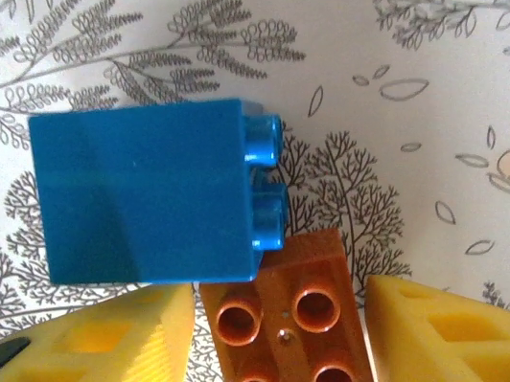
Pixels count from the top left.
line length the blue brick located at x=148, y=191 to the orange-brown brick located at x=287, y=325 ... 1.5 inches
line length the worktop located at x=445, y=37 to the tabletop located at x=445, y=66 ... 0.3 inches
